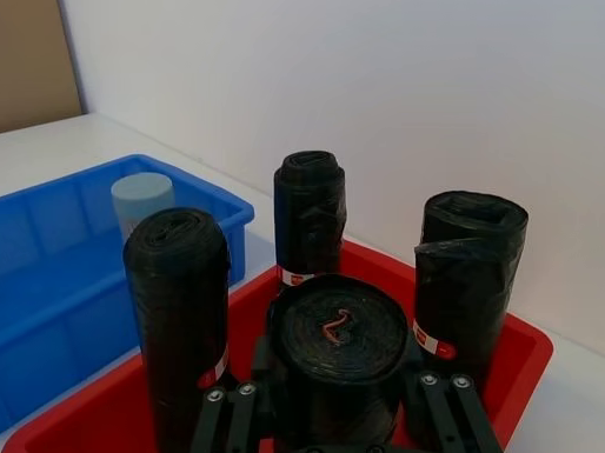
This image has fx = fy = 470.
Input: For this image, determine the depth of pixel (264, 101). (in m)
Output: 0.493 meters.
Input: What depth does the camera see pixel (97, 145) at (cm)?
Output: 66.4 centimeters.
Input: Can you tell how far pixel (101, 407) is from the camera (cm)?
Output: 24.1 centimeters.
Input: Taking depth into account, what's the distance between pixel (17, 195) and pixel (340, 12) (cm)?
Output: 31.7 centimeters.
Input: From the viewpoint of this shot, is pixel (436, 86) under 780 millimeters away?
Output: Yes.
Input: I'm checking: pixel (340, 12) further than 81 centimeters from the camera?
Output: No.
